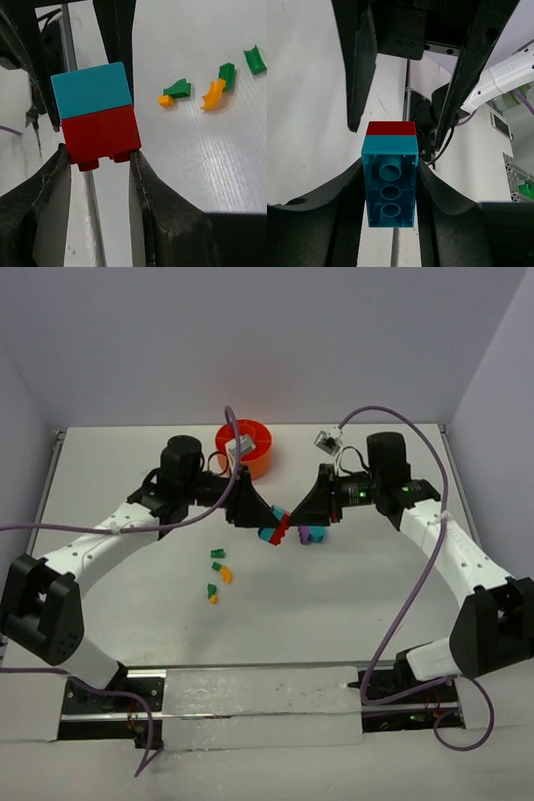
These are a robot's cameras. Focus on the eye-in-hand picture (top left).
What advance is still needed to bring the fingertips level with the teal-blue brick at 91,90? (in mm) Just the number.
Answer: 14
What is the current distance between the fingertips and the red brick at 99,135? (in mm) Just the number.
Answer: 17
To get my fingers lined up with the teal-blue brick at 91,90, which way and how far do I move sideways? (in mm)
Answer: 4 to the left
